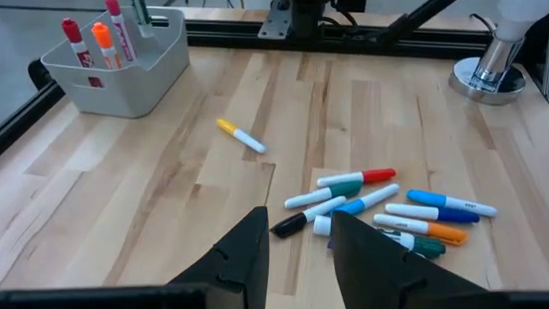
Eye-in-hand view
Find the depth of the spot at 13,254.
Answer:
0.313 m
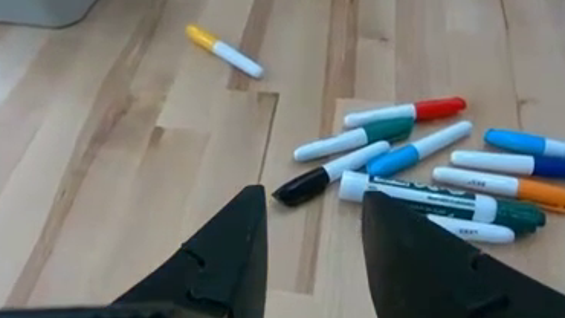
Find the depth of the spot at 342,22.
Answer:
0.432 m
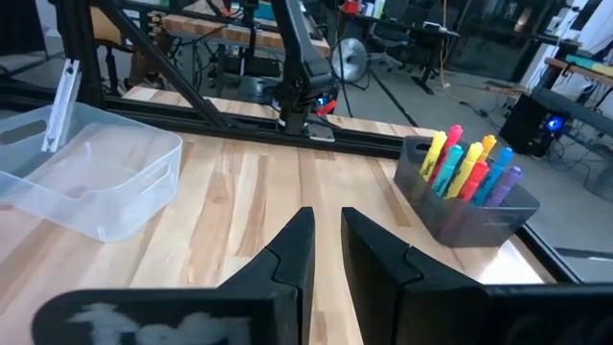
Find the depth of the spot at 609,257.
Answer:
1.901 m
